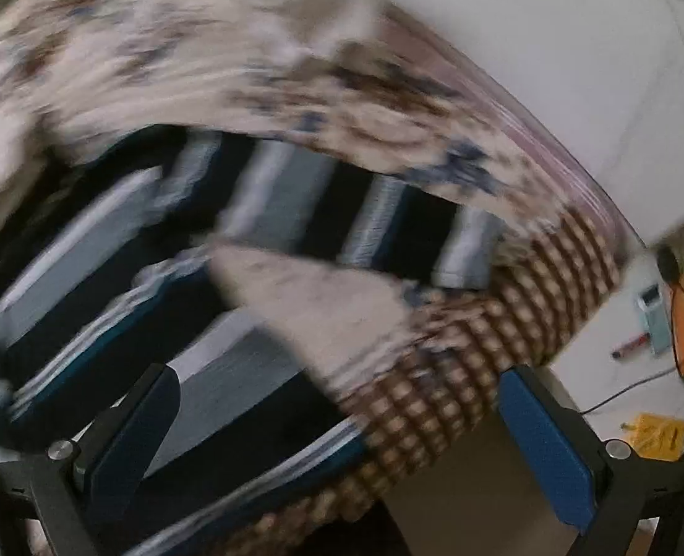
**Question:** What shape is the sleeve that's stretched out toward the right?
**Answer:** It's a long, fairly straight strip with a squared-off cuff end.

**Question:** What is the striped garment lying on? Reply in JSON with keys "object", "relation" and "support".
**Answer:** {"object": "striped garment", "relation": "on", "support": "floral blanket with a checked border"}

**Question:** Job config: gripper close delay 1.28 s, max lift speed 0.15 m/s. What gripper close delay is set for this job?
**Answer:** 1.28 s

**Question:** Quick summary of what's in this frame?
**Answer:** A wrist or gripper camera looks down past two blue-padded jaws at a striped long-sleeved top spread on a patterned blanket, with a few small items on a pale surface at the right.

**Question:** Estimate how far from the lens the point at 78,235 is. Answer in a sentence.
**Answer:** The camera depth at the point at 78,235 is 45.0cm.

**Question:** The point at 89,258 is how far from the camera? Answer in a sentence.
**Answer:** The camera is separated from the point at 89,258 by 44.2cm.

